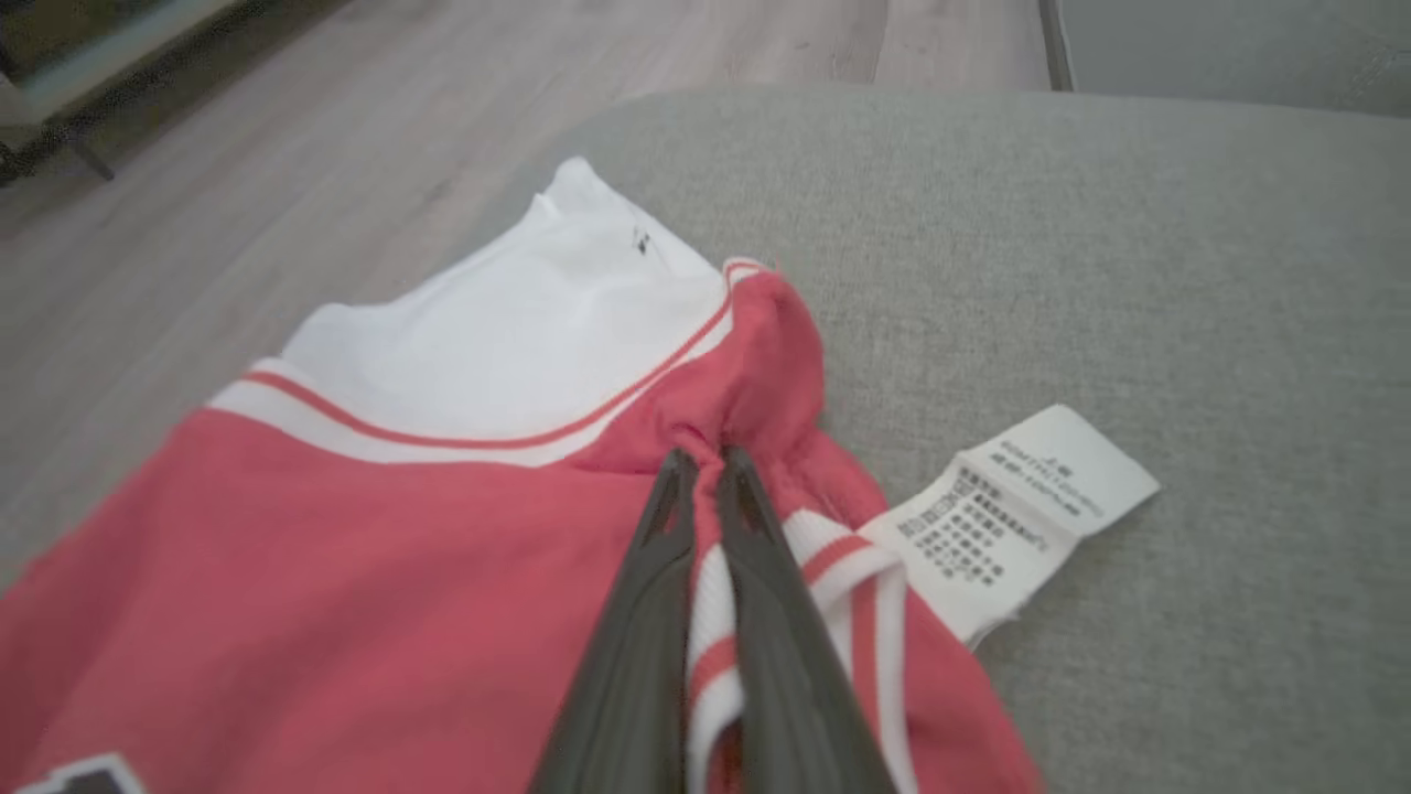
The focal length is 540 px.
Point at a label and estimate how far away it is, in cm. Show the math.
Position in the image: (1025, 502)
Edges: (960, 451), (1061, 566)
Size in pixels = √((1061 - 960)² + (566 - 451)²) = 153 px
Physical size ≈ 3.1 cm
Distance = focal length × physical size / size in pixels = 540 × 3.1 / 153 = 10.9 cm
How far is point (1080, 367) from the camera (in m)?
0.141
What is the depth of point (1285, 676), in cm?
9.4
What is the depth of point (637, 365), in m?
0.153
